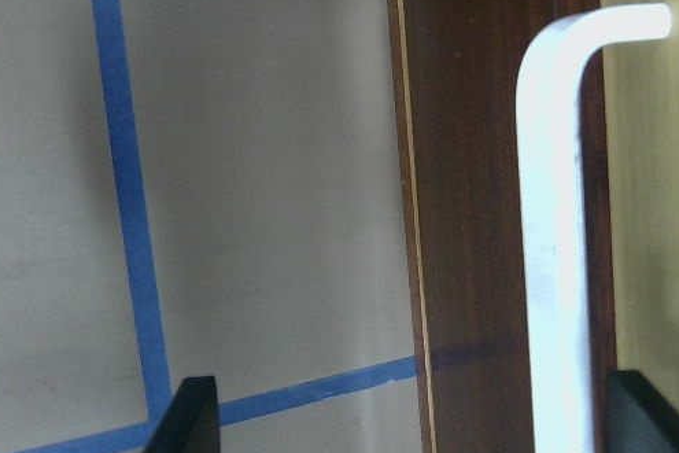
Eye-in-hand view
> Exercise: find the lateral displacement from the fingertips to the white handle @ x=554, y=239.
A. 2.8 cm right
B. 2.8 cm left
A
> Give me the depth of the white handle @ x=554, y=239.
A. 24.3 cm
B. 6.8 cm
C. 12.9 cm
C
> For the gripper to line up with the white handle @ x=554, y=239, what vertical move in the gripper frame is needed?
A. 4.5 cm up
B. 4.5 cm down
A
